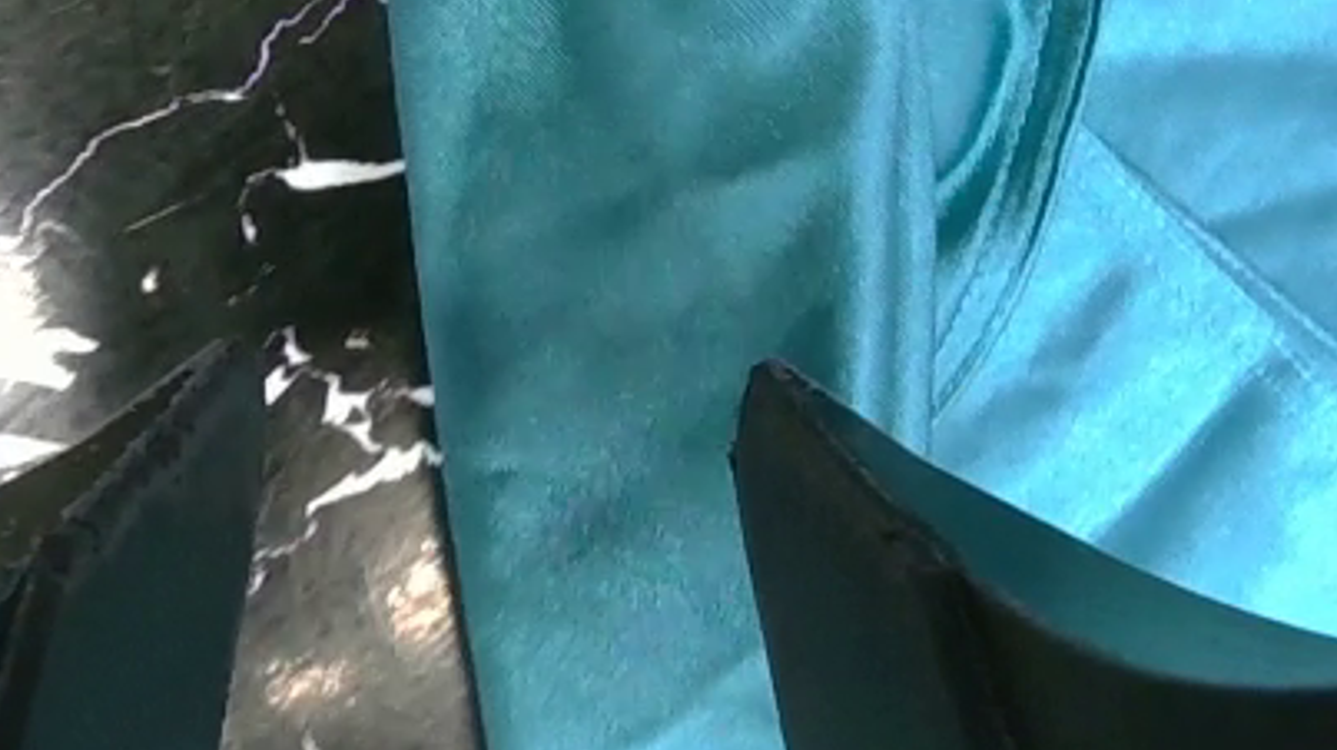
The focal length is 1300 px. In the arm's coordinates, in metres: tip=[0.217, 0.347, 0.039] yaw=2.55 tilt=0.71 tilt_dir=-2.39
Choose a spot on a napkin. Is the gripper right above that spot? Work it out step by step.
Napkin: at (651, 240)
Spot straight below the gripper: (464, 353)
Gap right in the picture ≈ 0.022 m
Gap up in the picture ≈ 0.015 m
Picture right, in the arm's axes = (cos(yaw), sin(yaw)) = (cos(2.55), sin(2.55)) = (-0.830, 0.558)
Picture up, in the arm's axes = (-sin(yaw), cos(yaw)) = (-0.558, -0.830)
Move = gap right * picture right + gap up * picture up = 0.022 * (-0.830, 0.558) + 0.015 * (-0.558, -0.830) = (-0.027, 0.000) m
Goal = tip + move = (0.217, 0.347) + (-0.027, 0.000) = (0.190, 0.347) m
Length of the move = sqrt((-0.027)^2 + 0.000^2) = 0.027 m
Lined up (within 0.02 m)? 0.027 >= 0.02, so no
